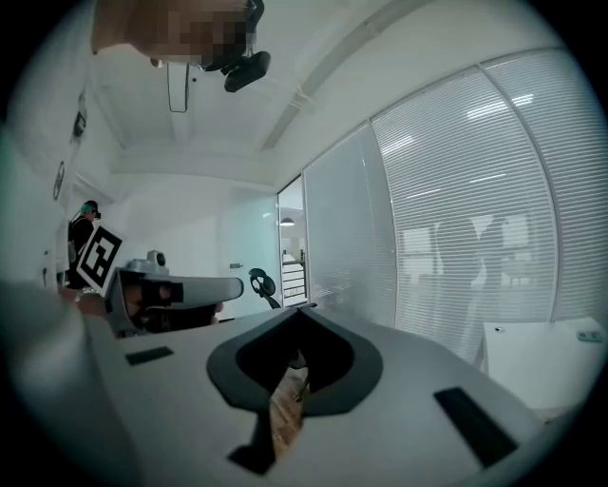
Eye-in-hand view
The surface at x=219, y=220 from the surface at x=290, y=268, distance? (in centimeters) 153.6 centimeters
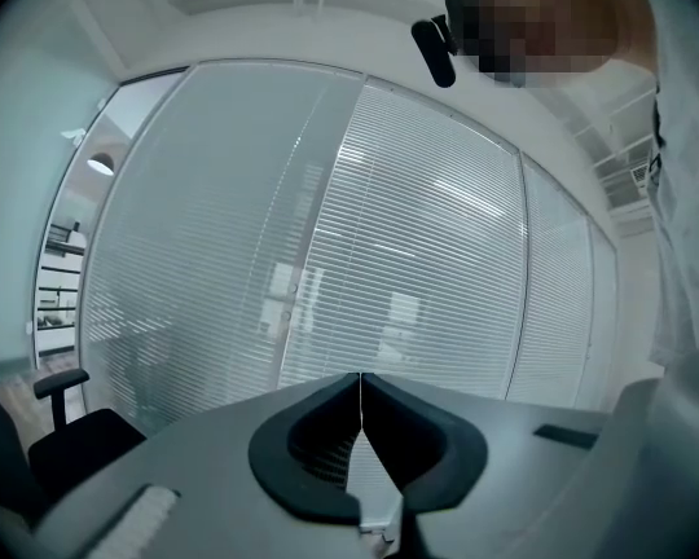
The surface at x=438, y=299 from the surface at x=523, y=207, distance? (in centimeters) 79.6 centimeters
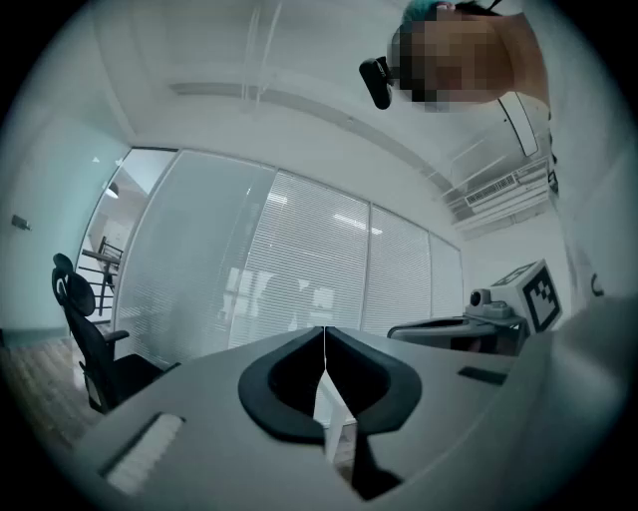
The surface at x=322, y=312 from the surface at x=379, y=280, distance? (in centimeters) 63.9 centimeters
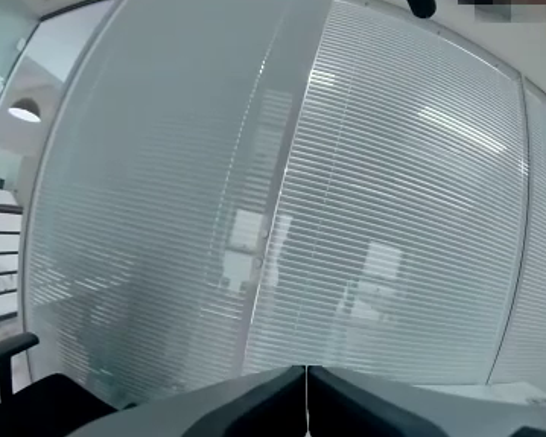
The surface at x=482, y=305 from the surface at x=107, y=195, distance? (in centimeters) 148.9 centimeters
